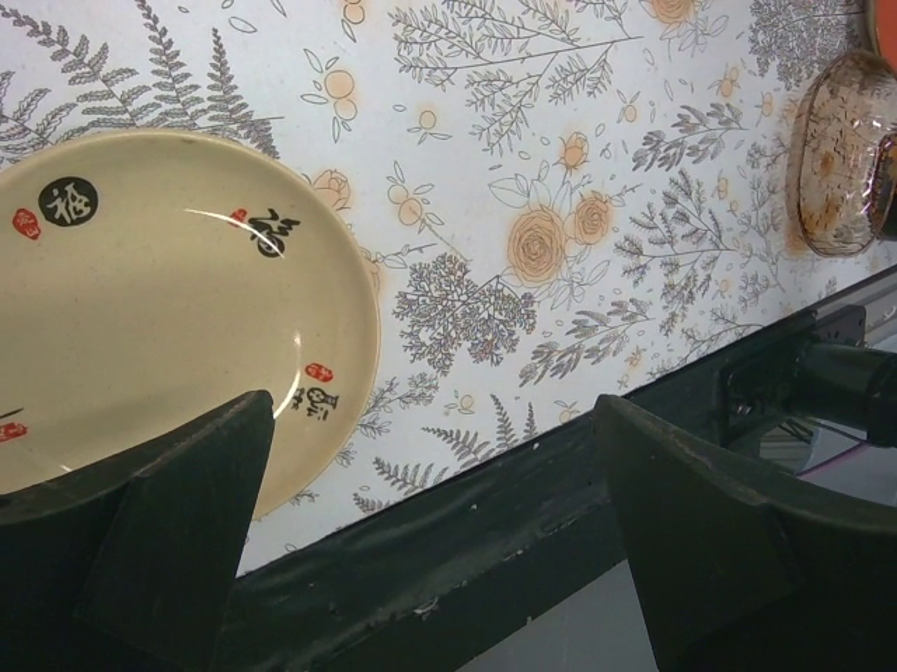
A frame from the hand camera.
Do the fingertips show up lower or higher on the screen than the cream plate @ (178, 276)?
Lower
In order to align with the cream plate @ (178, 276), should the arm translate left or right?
Left
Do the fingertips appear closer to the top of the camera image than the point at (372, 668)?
Yes
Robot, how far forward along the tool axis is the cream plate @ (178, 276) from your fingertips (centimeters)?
Approximately 6.9cm
